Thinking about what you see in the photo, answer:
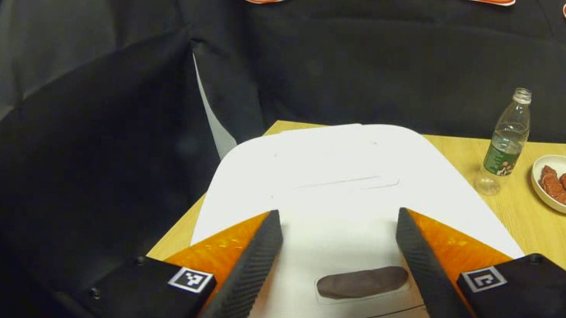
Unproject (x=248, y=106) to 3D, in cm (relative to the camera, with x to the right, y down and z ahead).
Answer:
(-13.7, -22.4, 93.1)

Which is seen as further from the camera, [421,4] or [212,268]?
[421,4]

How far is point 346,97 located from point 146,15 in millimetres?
702

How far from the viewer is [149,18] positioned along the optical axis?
582 millimetres

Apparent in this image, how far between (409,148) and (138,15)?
826mm

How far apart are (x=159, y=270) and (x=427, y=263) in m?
0.12

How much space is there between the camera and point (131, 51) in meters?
0.57

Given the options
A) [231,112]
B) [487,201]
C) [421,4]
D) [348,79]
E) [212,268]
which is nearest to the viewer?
[212,268]

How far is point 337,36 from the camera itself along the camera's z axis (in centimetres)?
51.7

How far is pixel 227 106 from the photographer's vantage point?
92.9 cm

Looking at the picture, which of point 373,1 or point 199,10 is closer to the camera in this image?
point 373,1

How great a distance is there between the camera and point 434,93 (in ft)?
1.60

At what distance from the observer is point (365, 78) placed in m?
0.56

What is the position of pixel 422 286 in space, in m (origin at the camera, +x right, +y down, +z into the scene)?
(0.059, 0.073, 0.088)

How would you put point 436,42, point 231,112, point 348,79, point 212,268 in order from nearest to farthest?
point 212,268, point 436,42, point 348,79, point 231,112

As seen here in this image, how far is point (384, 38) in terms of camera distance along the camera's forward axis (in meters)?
0.46

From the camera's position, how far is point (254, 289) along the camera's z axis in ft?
0.35

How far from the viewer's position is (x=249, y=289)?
101 mm

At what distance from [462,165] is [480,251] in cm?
42.4

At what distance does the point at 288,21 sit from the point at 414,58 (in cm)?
34.9

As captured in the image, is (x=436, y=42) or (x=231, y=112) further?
(x=231, y=112)

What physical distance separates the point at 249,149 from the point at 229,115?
2.401ft

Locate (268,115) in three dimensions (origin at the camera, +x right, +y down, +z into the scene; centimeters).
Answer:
(-5.3, -17.2, 86.7)
